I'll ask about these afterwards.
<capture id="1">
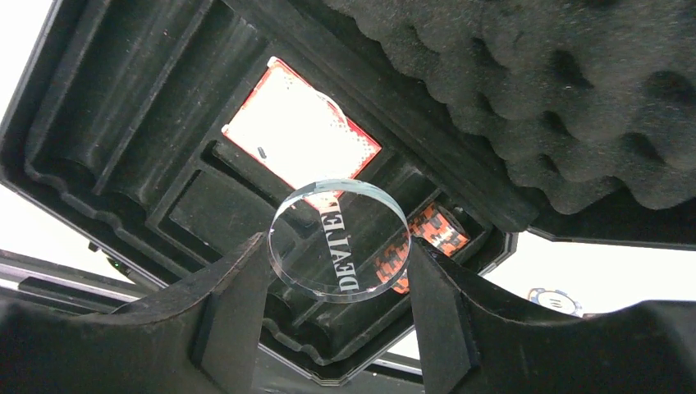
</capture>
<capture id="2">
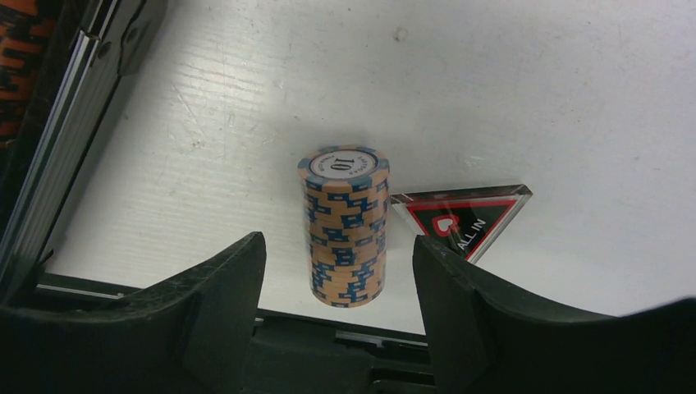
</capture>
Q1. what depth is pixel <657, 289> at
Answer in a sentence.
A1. The z-distance from the camera to pixel <657, 289> is 22.4 centimetres.

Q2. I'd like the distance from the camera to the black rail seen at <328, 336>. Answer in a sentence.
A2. The estimated depth of the black rail seen at <328, 336> from the camera is 25.4 centimetres.

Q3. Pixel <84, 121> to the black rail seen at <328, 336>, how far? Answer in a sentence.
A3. The real-world distance between pixel <84, 121> and the black rail seen at <328, 336> is approximately 19.8 centimetres.

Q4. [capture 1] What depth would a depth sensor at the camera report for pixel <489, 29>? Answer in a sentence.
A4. Measured from the camera, pixel <489, 29> is 14.4 centimetres away.

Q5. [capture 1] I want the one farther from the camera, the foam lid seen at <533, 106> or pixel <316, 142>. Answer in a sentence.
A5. Depth comparison of the foam lid seen at <533, 106> and pixel <316, 142>: the farther is pixel <316, 142>.

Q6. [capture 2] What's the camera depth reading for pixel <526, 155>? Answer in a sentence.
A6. From where the picture was taken, pixel <526, 155> is about 17.6 centimetres away.

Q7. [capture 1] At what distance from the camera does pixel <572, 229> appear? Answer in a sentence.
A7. The camera's distance to pixel <572, 229> comes out to 21.2 centimetres.

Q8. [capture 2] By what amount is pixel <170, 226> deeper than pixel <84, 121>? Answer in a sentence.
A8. Pixel <170, 226> is farther from the camera than pixel <84, 121> by 6.8 centimetres.

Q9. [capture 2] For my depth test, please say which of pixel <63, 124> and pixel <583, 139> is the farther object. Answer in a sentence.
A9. Comparing pixel <583, 139> and pixel <63, 124>, the more distant object is pixel <583, 139>.

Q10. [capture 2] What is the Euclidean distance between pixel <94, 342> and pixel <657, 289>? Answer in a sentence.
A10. The actual distance between pixel <94, 342> and pixel <657, 289> is close to 29.5 centimetres.

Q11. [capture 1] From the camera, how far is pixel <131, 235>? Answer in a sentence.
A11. Pixel <131, 235> has a depth from the camera of 27.4 centimetres.

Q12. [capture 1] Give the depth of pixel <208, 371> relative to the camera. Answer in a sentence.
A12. Measured from the camera, pixel <208, 371> is 7.6 centimetres away.

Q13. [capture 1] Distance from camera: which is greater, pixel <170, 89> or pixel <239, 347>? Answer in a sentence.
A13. When pixel <170, 89> and pixel <239, 347> are compared by camera distance, the farther is pixel <170, 89>.

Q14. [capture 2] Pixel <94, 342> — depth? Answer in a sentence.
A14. Pixel <94, 342> sits 4.8 centimetres from the camera.

